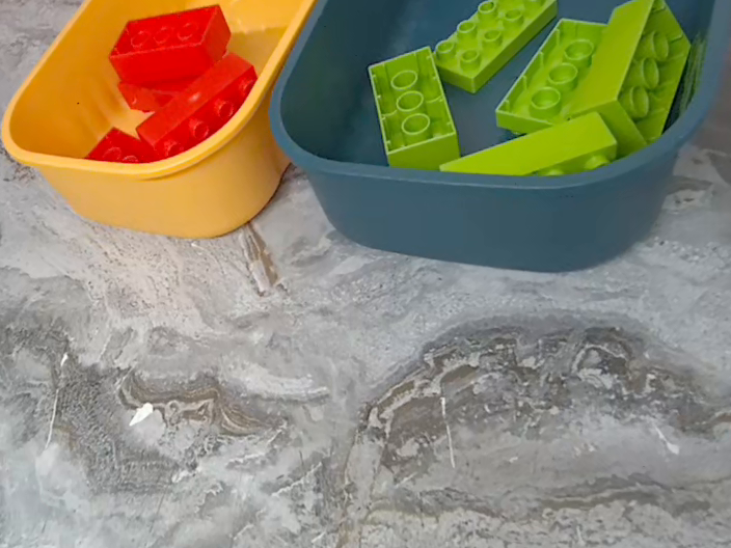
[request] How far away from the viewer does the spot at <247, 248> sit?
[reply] Approximately 14.3 inches.
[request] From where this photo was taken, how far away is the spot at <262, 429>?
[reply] Close to 11.8 inches.
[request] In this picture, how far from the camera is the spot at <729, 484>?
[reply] 10.0 inches or so.
